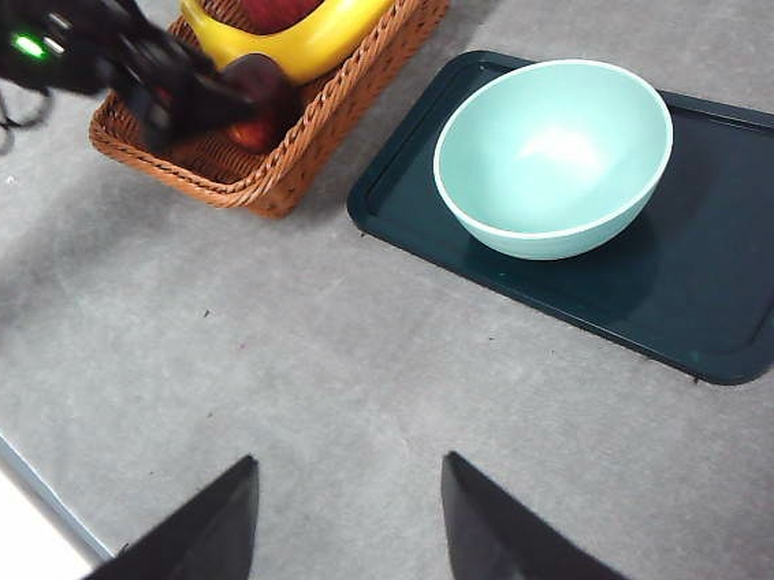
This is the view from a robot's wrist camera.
**Question:** Estimate the teal bowl @ (553, 156)'s real width, not how big it looks in the image.
**Answer:** 12.1 cm

**Question:** Please determine how far apart the teal bowl @ (553, 156) and the tray @ (678, 290) are.
**Answer:** Roughly 11.3 cm.

**Question:** Ranking the basket @ (279, 177) and the tray @ (678, 290) by distance from the camera, which comes out farther?
**Answer:** The basket is the more distant one.

